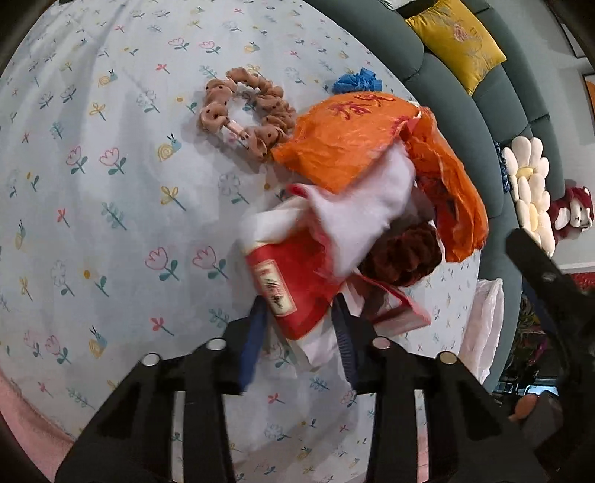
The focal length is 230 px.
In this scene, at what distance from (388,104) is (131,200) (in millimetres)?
191

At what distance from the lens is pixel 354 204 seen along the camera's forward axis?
11.8 centimetres

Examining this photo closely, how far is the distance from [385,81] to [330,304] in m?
0.32

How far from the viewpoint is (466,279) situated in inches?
12.16

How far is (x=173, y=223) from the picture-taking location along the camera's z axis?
127 millimetres

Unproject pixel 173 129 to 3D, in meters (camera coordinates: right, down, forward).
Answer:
(-0.087, -0.079, 0.129)

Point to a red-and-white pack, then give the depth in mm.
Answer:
[290, 286], 106 mm

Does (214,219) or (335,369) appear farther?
(335,369)

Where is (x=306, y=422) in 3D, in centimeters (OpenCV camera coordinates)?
(0.7, 15.8, 15.3)

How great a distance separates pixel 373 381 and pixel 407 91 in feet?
1.31

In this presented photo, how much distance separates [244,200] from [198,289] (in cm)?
6.7

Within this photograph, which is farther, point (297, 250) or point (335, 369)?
point (335, 369)

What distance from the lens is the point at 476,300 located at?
327 mm

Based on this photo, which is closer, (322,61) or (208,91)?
(208,91)

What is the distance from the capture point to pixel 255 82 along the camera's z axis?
0.15 metres

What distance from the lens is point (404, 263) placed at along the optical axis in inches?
6.05

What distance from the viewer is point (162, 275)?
0.394ft

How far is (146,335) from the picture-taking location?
0.11m

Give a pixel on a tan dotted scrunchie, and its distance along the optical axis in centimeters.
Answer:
(242,112), 15.6 centimeters
